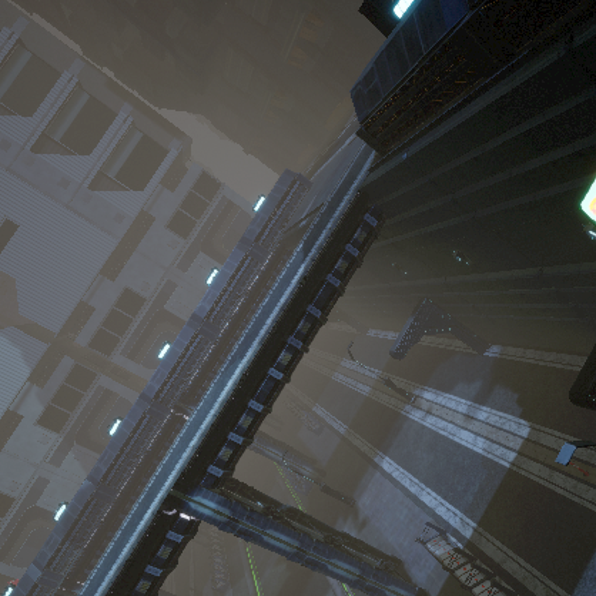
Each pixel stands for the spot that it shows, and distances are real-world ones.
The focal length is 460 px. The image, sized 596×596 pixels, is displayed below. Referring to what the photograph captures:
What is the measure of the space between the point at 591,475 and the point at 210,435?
13.6 metres

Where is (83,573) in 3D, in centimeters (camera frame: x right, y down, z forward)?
(-1367, 1776, 2859)

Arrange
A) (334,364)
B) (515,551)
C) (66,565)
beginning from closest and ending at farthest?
(515,551), (66,565), (334,364)

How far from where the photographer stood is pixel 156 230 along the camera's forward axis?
5449 cm

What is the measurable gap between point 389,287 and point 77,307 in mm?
39605

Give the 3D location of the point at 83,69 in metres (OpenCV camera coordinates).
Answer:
(-22.96, -24.32, 56.08)

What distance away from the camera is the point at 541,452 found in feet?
56.5

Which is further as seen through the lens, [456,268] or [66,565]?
[66,565]

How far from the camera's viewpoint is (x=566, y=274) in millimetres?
13636

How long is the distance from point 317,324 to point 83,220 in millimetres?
43569

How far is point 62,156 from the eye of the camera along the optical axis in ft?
172

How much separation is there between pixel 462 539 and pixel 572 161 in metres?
15.7

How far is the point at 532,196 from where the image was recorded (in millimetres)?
11647

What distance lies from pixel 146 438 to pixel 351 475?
533 inches

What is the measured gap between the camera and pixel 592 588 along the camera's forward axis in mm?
12456

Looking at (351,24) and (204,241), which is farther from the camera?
(204,241)

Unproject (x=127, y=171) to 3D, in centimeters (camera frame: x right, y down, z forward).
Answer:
(-1836, -1333, 5449)

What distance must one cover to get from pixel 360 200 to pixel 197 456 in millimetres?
10761

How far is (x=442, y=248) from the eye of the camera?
707 inches

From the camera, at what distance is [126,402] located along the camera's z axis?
53159mm

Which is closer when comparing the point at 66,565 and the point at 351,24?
the point at 66,565

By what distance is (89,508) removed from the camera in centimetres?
2827

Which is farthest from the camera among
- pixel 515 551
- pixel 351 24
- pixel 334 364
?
pixel 334 364
